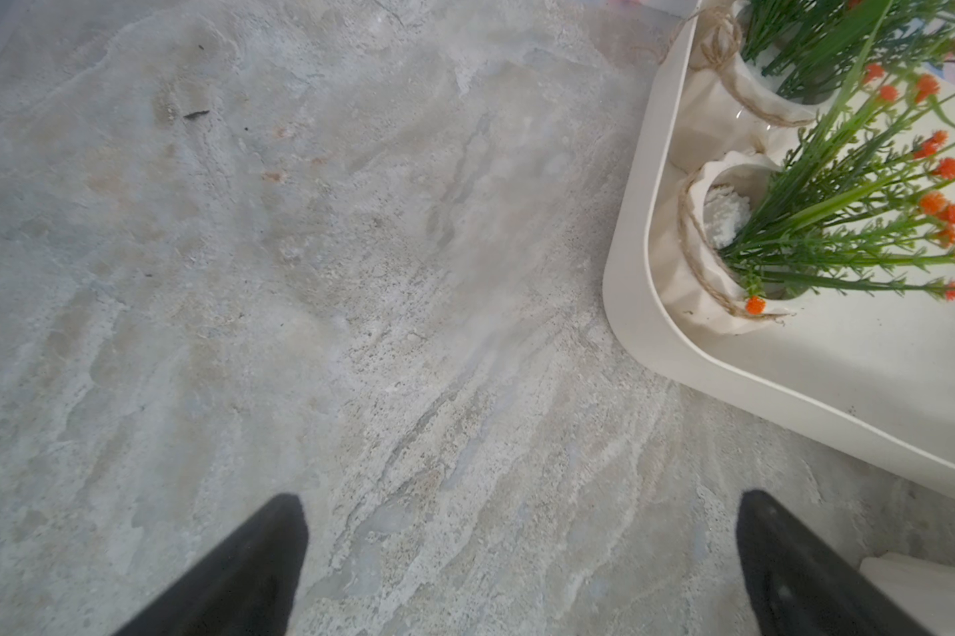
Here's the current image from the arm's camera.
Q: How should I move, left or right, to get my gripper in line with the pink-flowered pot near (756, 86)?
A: right
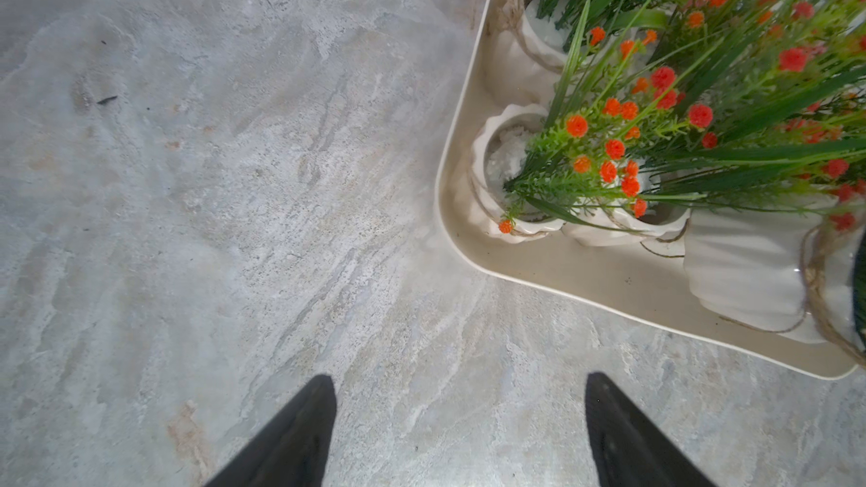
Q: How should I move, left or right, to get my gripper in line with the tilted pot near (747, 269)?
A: right
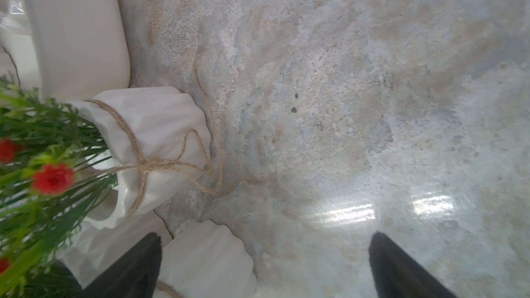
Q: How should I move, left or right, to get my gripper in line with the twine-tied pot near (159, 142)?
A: left
